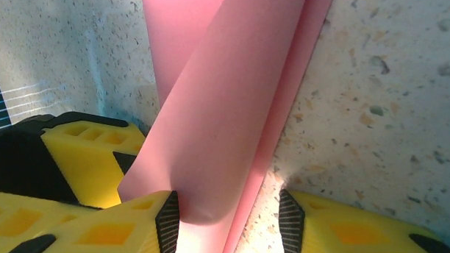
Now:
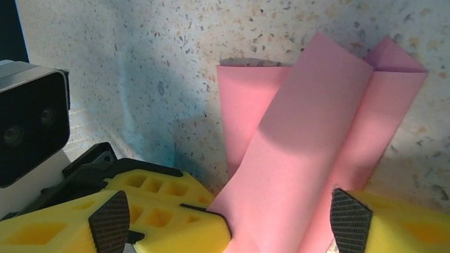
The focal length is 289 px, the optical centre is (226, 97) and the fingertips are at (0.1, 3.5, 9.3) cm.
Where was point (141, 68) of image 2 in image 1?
[74, 5]
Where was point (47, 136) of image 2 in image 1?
out of view
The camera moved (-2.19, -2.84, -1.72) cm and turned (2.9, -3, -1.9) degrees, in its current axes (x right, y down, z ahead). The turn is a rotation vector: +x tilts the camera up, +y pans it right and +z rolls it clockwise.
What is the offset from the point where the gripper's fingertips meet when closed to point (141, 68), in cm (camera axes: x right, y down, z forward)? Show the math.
In image 1: (74, 5)
Lens distortion: small
Without the rotation = (74, 5) rotated by (-2.9, 3, 1.9) degrees = (98, 18)
Parallax in y = 18 - 68 = -50 px
Pixels from centre = 18 - 97 = -79 px
Depth = (focal length × move down - pixels from centre × move ahead) / parallax = (289 × (-2.84) - (-79) × (-1.72)) / (-50) = (-820.76 - 135.88) / (-50) = -956.64 / (-50) = 19.1 cm
Right of the camera = (x - centre x) × depth / focal length = (141 - 226) × 19.1 / 289 = -5.6 cm
Down from the camera = (y - centre y) × depth / focal length = (68 - 97) × 19.1 / 289 = -1.9 cm
Offset = (right, down, depth) - fingertips = (-5.6, -1.9, 19.1) - (0.1, 3.5, 9.3) = (-5.7, -5.4, 9.8) cm
Between the fingers? no
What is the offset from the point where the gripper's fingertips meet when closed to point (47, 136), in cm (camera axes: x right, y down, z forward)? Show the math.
In image 1: out of view, so can't triangulate
Depth by eye ≈ 13.7 cm
Right of the camera = (x - centre x) × depth / focal length = (47 - 226) × 13.7 / 289 = -8.5 cm
Down from the camera = (y - centre y) × depth / focal length = (136 - 97) × 13.7 / 289 = 1.8 cm
Offset = (right, down, depth) - fingertips = (-8.5, 1.8, 13.7) - (0.1, 3.5, 9.3) = (-8.6, -1.7, 4.4) cm
Between the fingers? no
